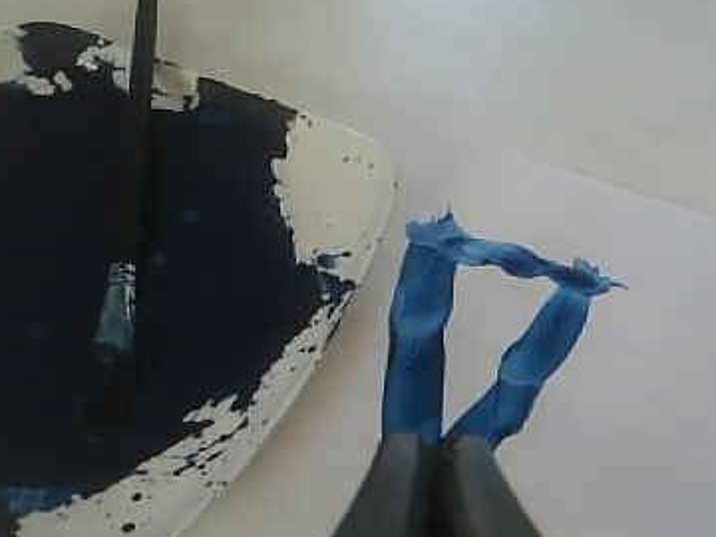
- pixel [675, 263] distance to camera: 444mm
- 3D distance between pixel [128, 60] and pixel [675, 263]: 277mm
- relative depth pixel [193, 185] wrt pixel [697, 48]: -82mm
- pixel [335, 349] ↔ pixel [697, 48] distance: 278mm
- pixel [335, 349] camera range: 423mm
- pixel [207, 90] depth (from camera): 469mm
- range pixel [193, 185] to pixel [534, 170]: 165mm
